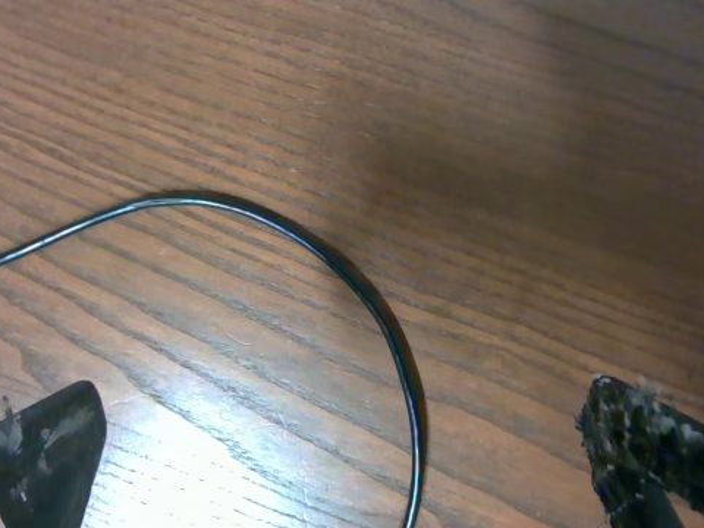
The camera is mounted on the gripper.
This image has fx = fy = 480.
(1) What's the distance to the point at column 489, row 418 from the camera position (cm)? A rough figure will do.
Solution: Approx. 18 centimeters
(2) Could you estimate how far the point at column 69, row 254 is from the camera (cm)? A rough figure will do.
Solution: Approx. 19 centimeters
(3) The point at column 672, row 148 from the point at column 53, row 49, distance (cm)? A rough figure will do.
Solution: Approx. 25 centimeters
